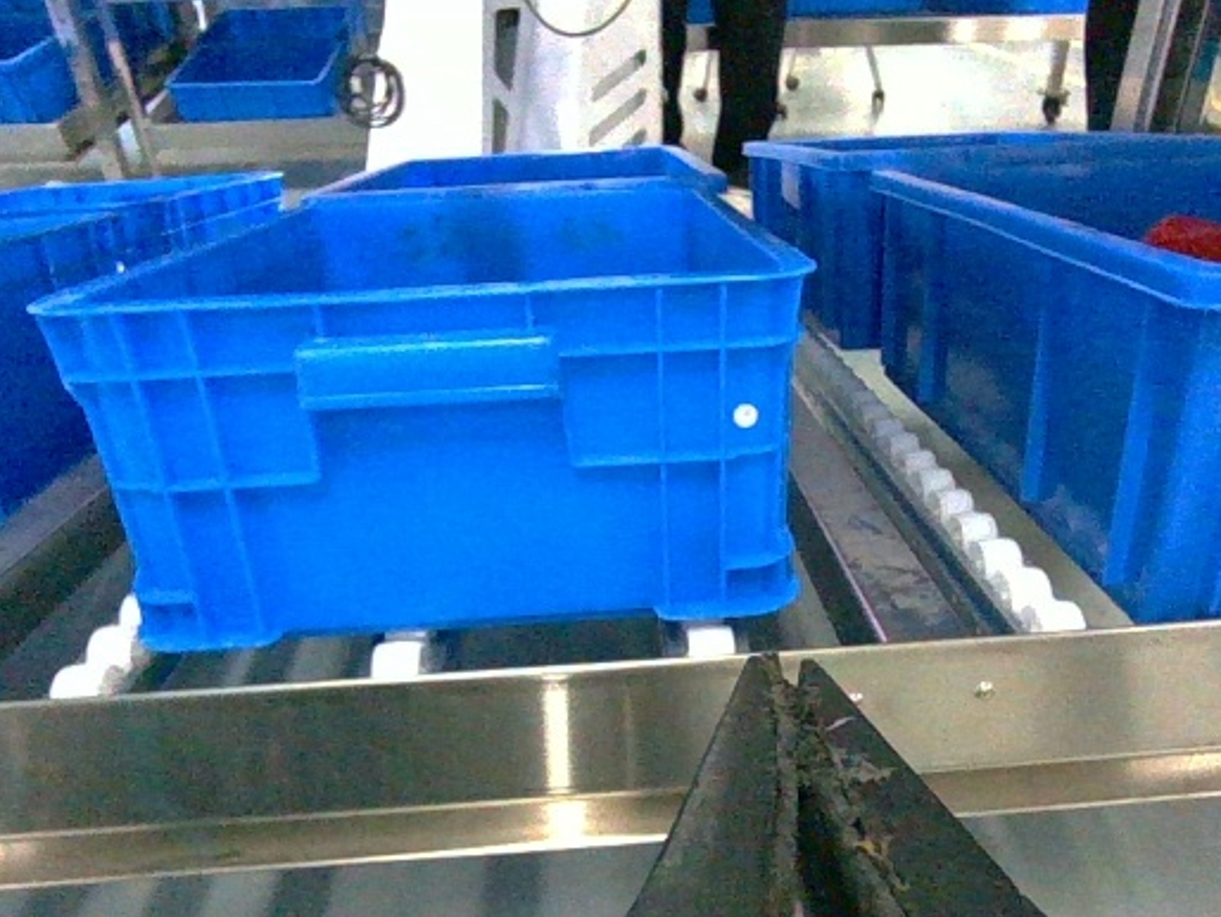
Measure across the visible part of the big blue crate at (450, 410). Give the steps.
Physical span ≈ 29.1 cm
Endpoints: (96, 432), (786, 390)
Span in the image = sqrt((786 - 96)^2 + (432 - 390)^2) = 691 px
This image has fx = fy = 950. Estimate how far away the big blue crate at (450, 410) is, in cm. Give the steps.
Depth = focal length * physical span / span in the image = 950 * 29.1 / 691 = 40.0 cm
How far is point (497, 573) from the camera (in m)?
0.427
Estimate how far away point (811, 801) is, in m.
0.078
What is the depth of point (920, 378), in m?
0.721
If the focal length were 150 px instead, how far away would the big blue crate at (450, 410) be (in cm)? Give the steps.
Depth = focal length * physical span / span in the image = 150 * 29.1 / 691 = 6.3 cm
